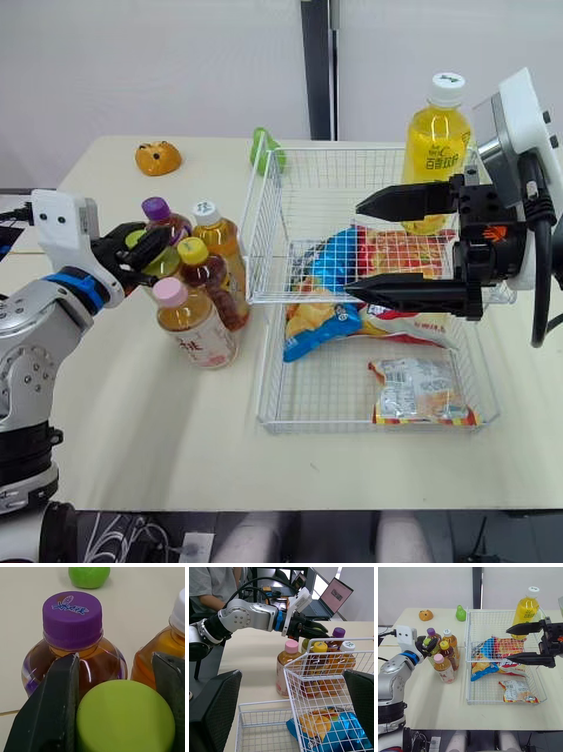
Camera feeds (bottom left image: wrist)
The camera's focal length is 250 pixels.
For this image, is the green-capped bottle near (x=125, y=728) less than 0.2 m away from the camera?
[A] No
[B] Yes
B
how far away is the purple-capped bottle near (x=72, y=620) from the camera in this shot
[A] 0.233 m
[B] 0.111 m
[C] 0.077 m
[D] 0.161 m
B
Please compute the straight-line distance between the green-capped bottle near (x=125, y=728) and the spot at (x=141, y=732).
0.005 m
